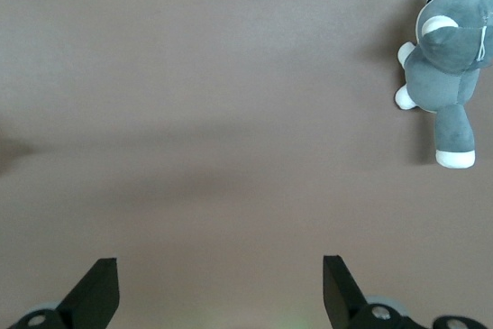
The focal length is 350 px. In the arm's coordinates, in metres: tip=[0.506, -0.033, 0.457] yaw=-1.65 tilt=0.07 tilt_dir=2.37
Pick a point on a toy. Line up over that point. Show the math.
Toy: at (467, 23)
Where the gripper would land: (247, 124)
Error right in the picture ~ 0.280 m
Error up in the picture ~ 0.148 m
Picture right, in the arm's axes = (cos(yaw), sin(yaw)) = (cos(-1.65), sin(-1.65)) = (-0.079, -0.997)
Picture up, in the arm's axes = (-sin(yaw), cos(yaw)) = (0.997, -0.079)
Move = error right * picture right + error up * picture up = 0.280 * (-0.079, -0.997) + 0.148 * (0.997, -0.079) = (0.125, -0.291) m
New position = tip + move = (0.506, -0.033) + (0.125, -0.291) = (0.631, -0.324) m
Distance to move = sqrt(0.125**2 + (-0.291)**2) = 0.317 m
Lined up already (within 0.02 m)? 0.317 >= 0.02, so no
